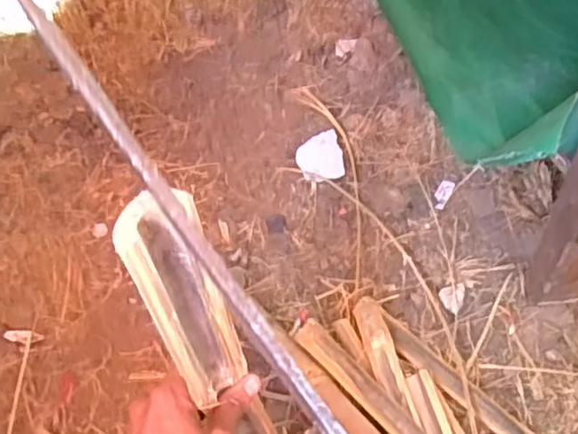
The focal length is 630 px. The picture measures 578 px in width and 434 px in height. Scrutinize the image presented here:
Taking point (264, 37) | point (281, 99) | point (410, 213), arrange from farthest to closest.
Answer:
point (264, 37)
point (281, 99)
point (410, 213)

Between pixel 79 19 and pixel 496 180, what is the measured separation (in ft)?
2.655

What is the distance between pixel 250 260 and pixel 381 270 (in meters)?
0.173

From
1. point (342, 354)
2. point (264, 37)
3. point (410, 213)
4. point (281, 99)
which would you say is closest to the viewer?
point (342, 354)

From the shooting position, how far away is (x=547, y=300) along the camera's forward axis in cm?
71.9

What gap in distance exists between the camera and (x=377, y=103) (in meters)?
0.982

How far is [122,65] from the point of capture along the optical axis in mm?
1107

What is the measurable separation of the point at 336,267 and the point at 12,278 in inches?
17.34

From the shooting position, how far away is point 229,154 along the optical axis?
0.968m

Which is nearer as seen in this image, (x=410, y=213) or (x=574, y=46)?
(x=574, y=46)

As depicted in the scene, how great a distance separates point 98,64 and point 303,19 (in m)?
0.363

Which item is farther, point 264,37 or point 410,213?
point 264,37

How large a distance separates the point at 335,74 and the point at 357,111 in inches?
3.76

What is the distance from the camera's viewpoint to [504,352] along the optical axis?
71.1 cm

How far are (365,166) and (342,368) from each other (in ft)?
1.135

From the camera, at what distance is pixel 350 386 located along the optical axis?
2.158ft

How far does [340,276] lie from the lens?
2.663ft

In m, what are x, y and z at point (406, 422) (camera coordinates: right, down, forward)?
(0.120, 0.209, 0.640)

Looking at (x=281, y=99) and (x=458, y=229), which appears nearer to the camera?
(x=458, y=229)

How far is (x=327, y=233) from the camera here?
2.826 ft

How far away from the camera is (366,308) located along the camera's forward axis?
0.733 metres

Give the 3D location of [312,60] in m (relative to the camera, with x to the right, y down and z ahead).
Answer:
(0.040, -0.261, 1.059)

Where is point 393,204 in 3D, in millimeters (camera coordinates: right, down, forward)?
(145, -18, 872)
